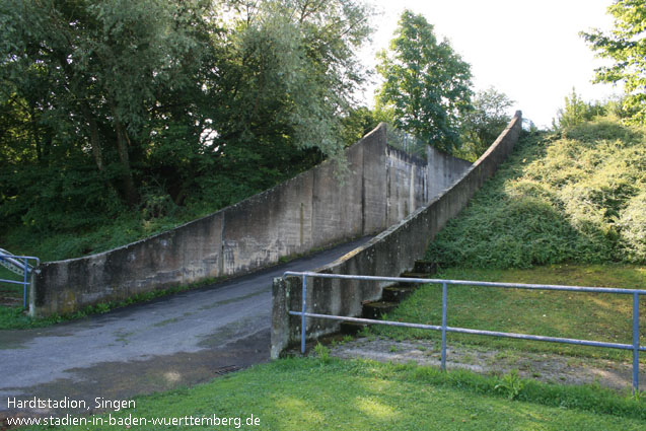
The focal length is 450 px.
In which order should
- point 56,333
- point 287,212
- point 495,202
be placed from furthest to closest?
point 287,212
point 495,202
point 56,333

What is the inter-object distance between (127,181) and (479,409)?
14172 millimetres

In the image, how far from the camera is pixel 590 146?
14.3m

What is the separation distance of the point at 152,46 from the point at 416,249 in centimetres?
877

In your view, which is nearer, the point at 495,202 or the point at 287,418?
the point at 287,418

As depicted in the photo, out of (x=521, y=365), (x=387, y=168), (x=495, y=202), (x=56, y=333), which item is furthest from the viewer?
(x=387, y=168)

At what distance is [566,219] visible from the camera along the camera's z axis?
1016 centimetres

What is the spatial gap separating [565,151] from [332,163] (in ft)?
25.9

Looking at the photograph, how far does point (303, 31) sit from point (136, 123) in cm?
679

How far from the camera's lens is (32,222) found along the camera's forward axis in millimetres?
15484

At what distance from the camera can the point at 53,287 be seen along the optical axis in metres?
9.47

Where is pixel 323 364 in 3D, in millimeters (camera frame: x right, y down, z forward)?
(0, 1833, 5504)

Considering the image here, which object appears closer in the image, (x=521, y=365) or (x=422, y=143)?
(x=521, y=365)

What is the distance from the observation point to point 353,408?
4148 millimetres

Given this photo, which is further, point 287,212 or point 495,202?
point 287,212

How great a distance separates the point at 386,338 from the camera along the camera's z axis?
22.5 feet

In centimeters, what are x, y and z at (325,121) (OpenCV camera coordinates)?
(7, -316, 1498)

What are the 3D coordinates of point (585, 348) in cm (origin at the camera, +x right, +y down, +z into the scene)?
(355, 180, 606)

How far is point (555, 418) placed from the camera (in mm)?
3818

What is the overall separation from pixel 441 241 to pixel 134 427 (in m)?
8.22

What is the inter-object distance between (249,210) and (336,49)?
26.1 ft

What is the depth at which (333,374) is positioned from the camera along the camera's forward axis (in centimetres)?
514

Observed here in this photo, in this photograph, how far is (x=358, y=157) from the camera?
1873 cm
